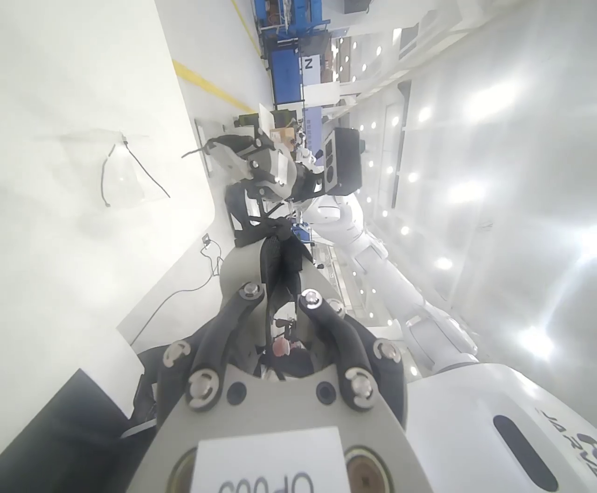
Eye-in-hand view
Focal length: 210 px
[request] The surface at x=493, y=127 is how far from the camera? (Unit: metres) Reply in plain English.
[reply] The camera is separated from the surface at x=493, y=127 by 3.51 metres.
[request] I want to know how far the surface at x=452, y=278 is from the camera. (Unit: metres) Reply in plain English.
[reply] The scene depth at the surface at x=452, y=278 is 4.43 metres.
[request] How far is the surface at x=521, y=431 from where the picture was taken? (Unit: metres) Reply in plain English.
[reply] In this image, the depth of the surface at x=521, y=431 is roughly 0.27 metres.
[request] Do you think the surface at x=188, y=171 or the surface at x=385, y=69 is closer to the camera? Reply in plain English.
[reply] Looking at the surface at x=188, y=171 and the surface at x=385, y=69, what sits nearer the lens is the surface at x=188, y=171.
